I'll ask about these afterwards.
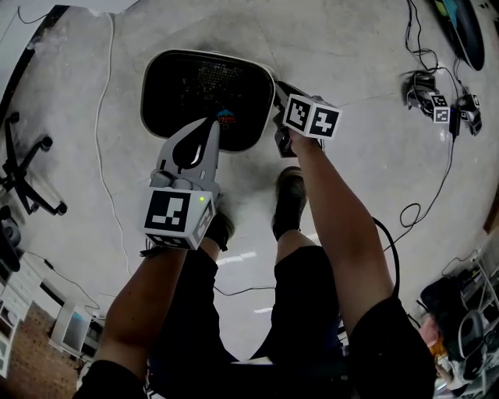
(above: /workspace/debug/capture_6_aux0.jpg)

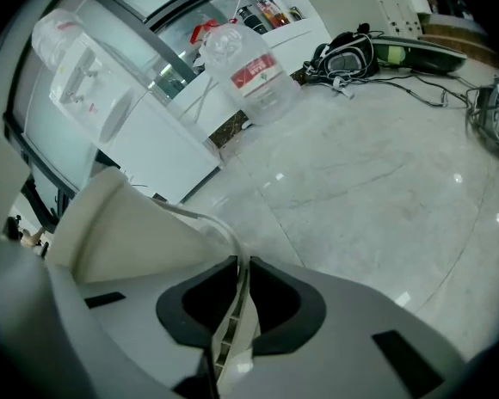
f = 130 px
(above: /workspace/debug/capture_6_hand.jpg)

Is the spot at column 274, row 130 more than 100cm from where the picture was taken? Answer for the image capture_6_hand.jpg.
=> no
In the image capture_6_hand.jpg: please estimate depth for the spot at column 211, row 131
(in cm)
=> 66.5cm
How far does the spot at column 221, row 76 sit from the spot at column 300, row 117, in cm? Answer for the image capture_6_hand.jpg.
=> 35.4cm
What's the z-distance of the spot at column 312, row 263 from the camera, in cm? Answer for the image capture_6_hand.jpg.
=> 16.4cm
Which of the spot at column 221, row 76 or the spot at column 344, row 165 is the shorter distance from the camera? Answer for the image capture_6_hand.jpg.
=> the spot at column 344, row 165
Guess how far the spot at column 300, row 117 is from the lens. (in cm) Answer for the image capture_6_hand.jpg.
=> 40.2cm
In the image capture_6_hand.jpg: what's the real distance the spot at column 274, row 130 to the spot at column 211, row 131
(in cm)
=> 39.4cm
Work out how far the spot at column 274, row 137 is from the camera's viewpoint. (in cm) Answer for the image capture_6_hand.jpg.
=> 42.7cm
